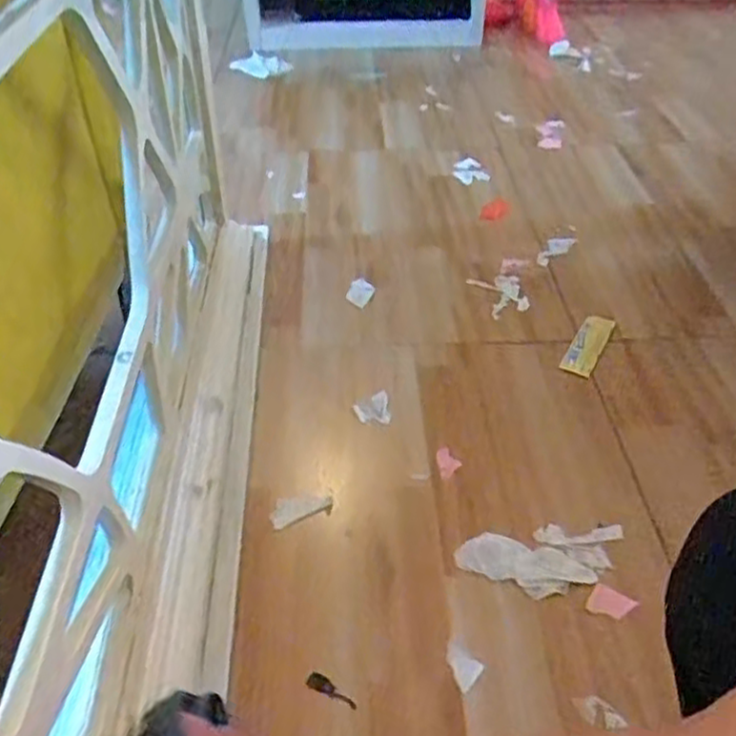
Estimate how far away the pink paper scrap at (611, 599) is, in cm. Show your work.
Edges: (593, 587), (634, 609)
Actual size ≈ 4.3 cm
Size in pixels = √((634 - 593)² + (609 - 587)²) = 47 px
Focal length ≈ 730 px
Distance = focal length · actual size / size in pixels = 730 · 4.3 / 47 = 66.8 cm
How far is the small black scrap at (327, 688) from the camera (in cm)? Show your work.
Edges: (305, 681), (356, 705)
Actual size ≈ 4.7 cm
Size in pixels = √((356 - 305)² + (705 - 681)²) = 56 px
Distance = focal length · actual size / size in pixels = 730 · 4.7 / 56 = 61.3 cm
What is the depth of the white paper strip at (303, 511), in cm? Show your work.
Edges: (269, 519), (331, 495)
Actual size ≈ 6.8 cm
Size in pixels = √((331 - 269)² + (519 - 495)²) = 66 px
Distance = focal length · actual size / size in pixels = 730 · 6.8 / 66 = 75.2 cm
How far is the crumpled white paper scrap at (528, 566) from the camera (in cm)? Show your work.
Edges: (454, 559), (623, 537)
Actual size ≈ 16.8 cm
Size in pixels = √((623 - 454)² + (559 - 537)²) = 170 px
Distance = focal length · actual size / size in pixels = 730 · 16.8 / 170 = 72.1 cm
